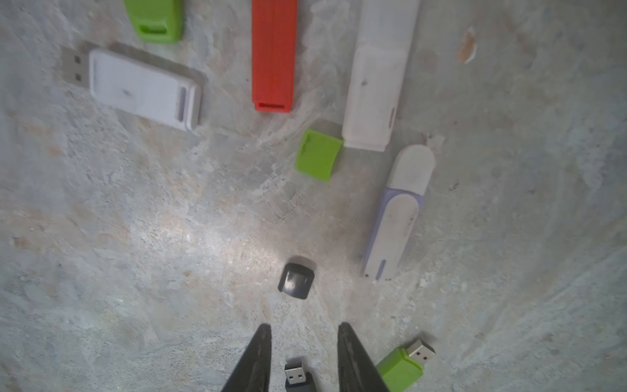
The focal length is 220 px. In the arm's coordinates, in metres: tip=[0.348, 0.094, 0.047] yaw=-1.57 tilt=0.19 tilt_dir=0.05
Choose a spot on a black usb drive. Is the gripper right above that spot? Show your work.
Black usb drive: at (298, 375)
Where the gripper would land: (306, 287)
Gap right in the picture ≈ -0.005 m
Gap up in the picture ≈ -0.069 m
Picture right, in the arm's axes = (cos(yaw), sin(yaw)) = (cos(-1.57), sin(-1.57)) = (0.001, -1.000)
Picture up, in the arm's axes = (-sin(yaw), cos(yaw)) = (1.000, 0.001)
Move = gap right · picture right + gap up · picture up = -0.005 · (0.001, -1.000) + (-0.069) · (1.000, 0.001) = (-0.069, 0.005) m
New position = tip + move = (0.348, 0.094) + (-0.069, 0.005) = (0.279, 0.099) m
Length of the move = √((-0.069)² + 0.005²) = 0.069 m
Lined up (within 0.02 m)? 0.069 ≥ 0.02, so no
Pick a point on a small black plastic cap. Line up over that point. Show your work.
Small black plastic cap: at (295, 281)
Where the gripper would land: (306, 287)
Gap right in the picture ≈ -0.006 m
Gap up in the picture ≈ 0.004 m
Picture right, in the arm's axes = (cos(yaw), sin(yaw)) = (cos(-1.57), sin(-1.57)) = (0.001, -1.000)
Picture up, in the arm's axes = (-sin(yaw), cos(yaw)) = (1.000, 0.001)
Move = gap right · picture right + gap up · picture up = -0.006 · (0.001, -1.000) + 0.004 · (1.000, 0.001) = (0.004, 0.006) m
New position = tip + move = (0.348, 0.094) + (0.004, 0.006) = (0.352, 0.100) m
Length of the move = √(0.004² + 0.006²) = 0.007 m
Lined up to begin with (within 0.02 m)? 0.007 < 0.02, so yes
